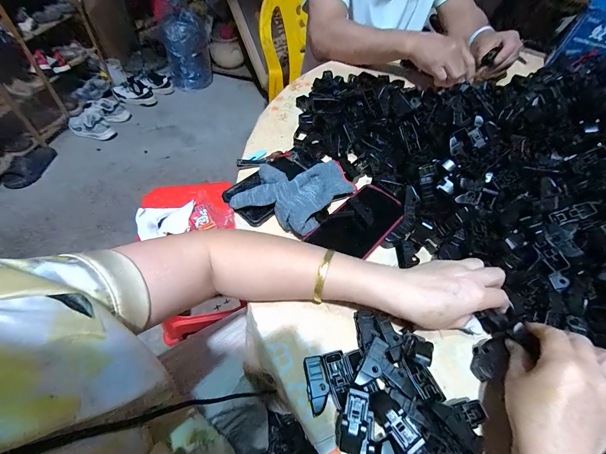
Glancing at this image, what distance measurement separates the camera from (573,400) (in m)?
0.22

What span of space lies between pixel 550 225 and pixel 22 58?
90.70 inches

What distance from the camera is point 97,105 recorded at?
1.85 metres

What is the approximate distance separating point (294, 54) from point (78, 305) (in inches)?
67.98

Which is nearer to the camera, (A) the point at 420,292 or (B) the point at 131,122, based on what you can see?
(A) the point at 420,292

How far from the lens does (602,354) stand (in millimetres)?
251

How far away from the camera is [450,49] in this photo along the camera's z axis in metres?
0.59

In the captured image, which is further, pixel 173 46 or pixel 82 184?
pixel 173 46

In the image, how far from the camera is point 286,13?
1347mm

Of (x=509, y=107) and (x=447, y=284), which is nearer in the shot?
(x=447, y=284)

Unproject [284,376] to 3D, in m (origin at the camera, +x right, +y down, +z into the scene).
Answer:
(-0.018, 0.153, 0.291)

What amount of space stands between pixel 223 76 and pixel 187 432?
2.46 m

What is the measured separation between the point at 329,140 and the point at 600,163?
356 millimetres

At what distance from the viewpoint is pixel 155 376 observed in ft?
0.79

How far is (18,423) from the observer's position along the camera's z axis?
156 mm

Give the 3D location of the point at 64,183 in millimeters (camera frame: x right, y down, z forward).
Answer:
(-1304, -239, 1576)

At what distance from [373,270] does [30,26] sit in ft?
7.28

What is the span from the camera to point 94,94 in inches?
74.27

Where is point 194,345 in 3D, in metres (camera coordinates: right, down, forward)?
(-0.202, 0.222, 0.535)

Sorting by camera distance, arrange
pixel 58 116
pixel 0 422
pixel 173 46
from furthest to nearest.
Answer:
pixel 173 46
pixel 58 116
pixel 0 422

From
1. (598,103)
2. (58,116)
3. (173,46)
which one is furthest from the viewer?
(173,46)

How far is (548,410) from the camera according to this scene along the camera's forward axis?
0.22 metres

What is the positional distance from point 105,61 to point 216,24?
86.9cm
